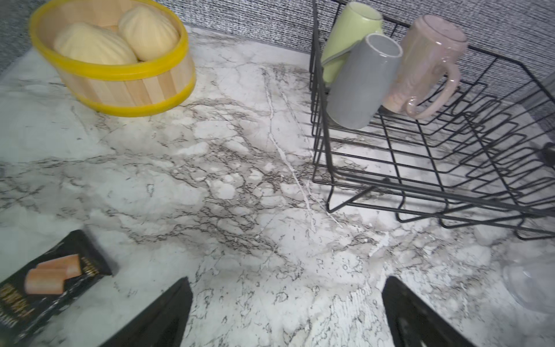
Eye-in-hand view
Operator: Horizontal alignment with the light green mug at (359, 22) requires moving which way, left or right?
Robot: Right
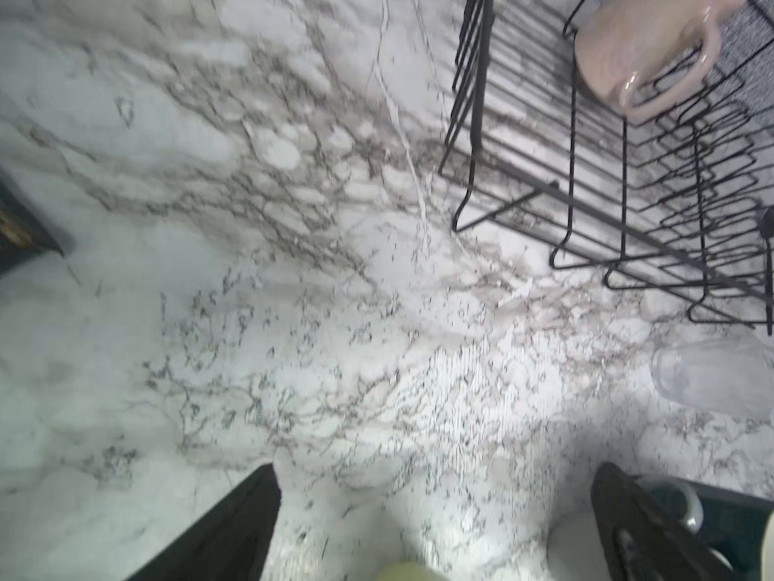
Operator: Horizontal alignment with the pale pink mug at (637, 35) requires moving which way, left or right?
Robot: Right
